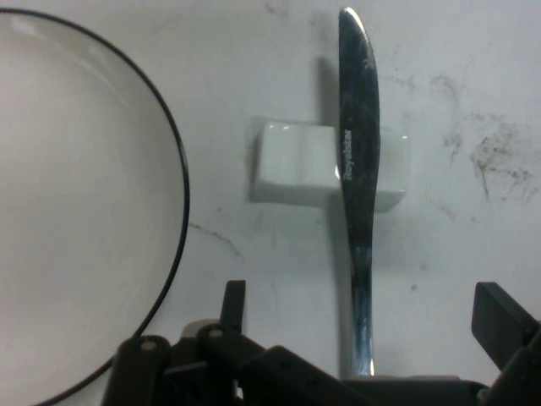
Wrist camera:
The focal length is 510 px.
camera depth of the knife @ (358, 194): 0.230 m
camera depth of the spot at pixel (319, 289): 0.238 m
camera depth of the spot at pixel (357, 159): 0.229 m
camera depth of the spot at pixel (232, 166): 0.248 m
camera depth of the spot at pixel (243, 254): 0.240 m
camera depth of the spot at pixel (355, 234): 0.232 m
